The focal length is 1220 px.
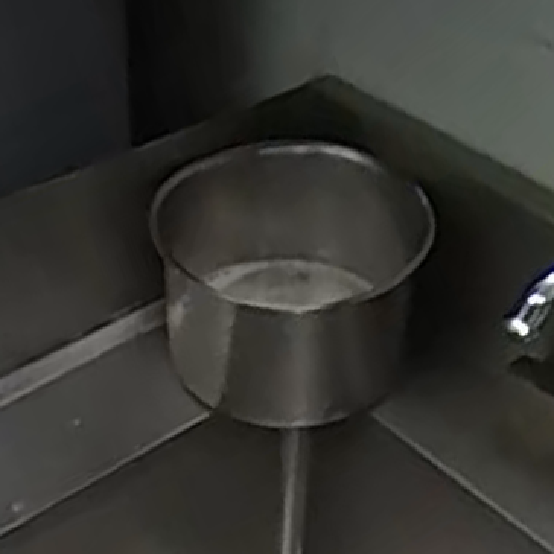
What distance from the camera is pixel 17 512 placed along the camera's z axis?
2.600 ft

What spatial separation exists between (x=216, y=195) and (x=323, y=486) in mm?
272

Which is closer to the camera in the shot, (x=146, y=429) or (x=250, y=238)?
(x=146, y=429)

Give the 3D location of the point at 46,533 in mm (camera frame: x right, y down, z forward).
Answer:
(-152, 169, 805)

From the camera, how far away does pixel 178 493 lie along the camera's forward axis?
0.879 m

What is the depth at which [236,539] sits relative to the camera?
960 millimetres

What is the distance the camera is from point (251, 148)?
907 mm

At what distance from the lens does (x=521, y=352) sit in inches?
33.05

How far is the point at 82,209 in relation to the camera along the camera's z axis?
0.858 meters

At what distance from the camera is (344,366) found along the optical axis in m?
0.829

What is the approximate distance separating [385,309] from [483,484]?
0.531 feet

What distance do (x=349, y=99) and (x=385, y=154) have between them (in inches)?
1.96

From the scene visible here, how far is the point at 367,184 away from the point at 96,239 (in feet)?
0.686

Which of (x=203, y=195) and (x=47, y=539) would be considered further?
(x=203, y=195)

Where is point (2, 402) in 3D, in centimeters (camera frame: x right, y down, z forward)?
(-19.5, 8.9, 87.0)

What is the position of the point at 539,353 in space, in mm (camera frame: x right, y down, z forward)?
(181, 53, 837)

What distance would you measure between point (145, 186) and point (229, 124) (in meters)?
0.078

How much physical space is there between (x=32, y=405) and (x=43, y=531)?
0.321 ft

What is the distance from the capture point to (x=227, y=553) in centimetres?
96.9

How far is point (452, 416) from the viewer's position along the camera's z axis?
879 millimetres
